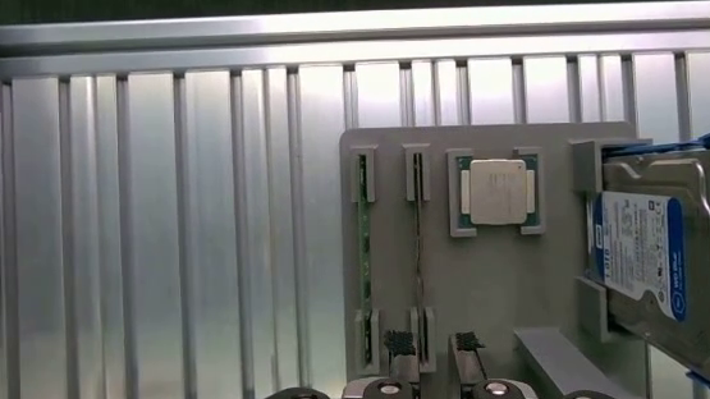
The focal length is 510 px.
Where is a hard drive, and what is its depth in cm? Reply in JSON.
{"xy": [686, 271], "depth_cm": 23.0}
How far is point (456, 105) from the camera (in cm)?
35.7
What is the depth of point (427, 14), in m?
0.358
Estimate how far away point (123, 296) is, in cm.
34.2
